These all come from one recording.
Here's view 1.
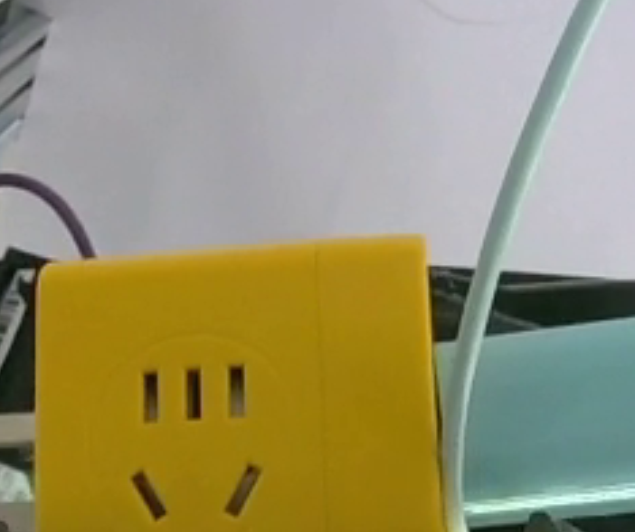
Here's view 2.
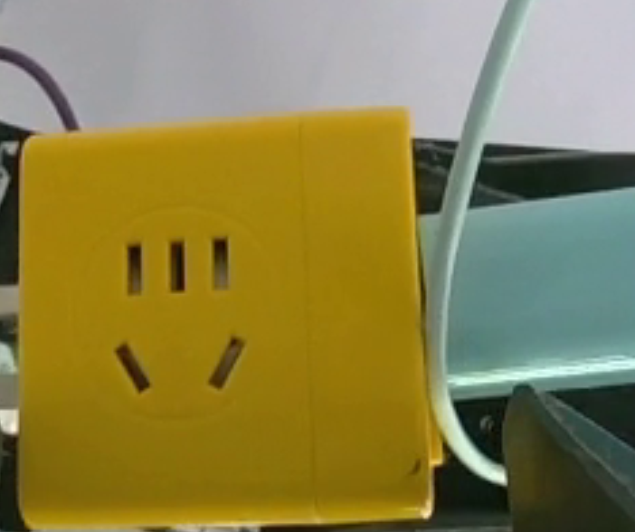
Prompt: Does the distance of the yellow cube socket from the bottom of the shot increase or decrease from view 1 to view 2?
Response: Increase.

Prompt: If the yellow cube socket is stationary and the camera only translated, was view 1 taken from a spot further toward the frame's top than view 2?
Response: Yes.

